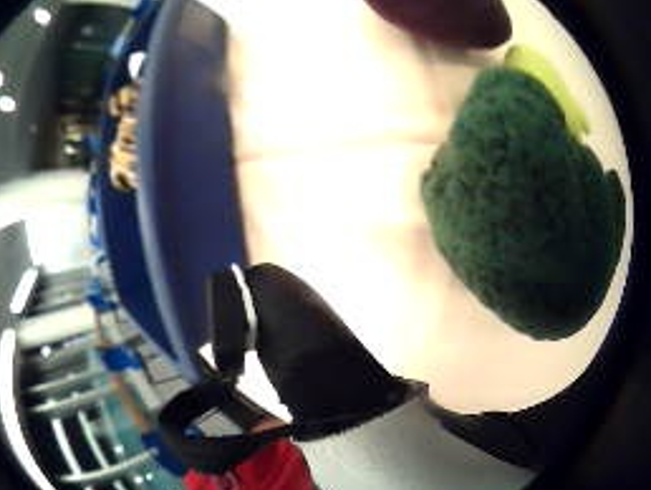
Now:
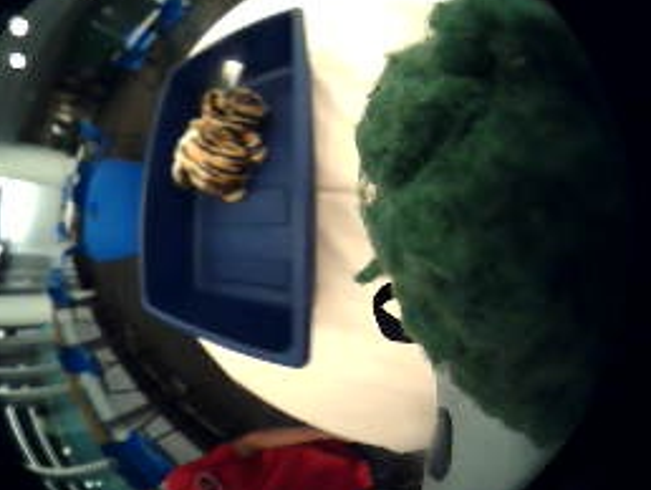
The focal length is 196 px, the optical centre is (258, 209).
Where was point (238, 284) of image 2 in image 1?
hidden
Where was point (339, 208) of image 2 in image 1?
[263, 184]
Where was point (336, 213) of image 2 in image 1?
[261, 191]
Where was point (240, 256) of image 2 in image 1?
hidden
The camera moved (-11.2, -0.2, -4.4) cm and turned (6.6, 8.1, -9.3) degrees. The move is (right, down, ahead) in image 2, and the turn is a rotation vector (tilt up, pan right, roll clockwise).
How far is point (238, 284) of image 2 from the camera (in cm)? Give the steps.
In image 1: hidden, so can't triangulate
Depth ≈ 26.6 cm
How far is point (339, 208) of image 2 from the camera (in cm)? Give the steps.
In image 1: (263, 184)
Lens distortion: small
Corrected for the turn = (263, 184) rotated by (-6.6, -8.1, 9.3) degrees = (237, 205)
Parallax in x = 237 - 339 = -102 px
Pixels from centre = 237 - 258 = -21 px
Depth = (focal length * move right - pixels from centre * move ahead) / parallax = (196 * (-11.2) - (-21) * (-4.4)) / (-102) = (-2195.2 - 92.4) / (-102) = -2287.6 / (-102) = 22.4 cm
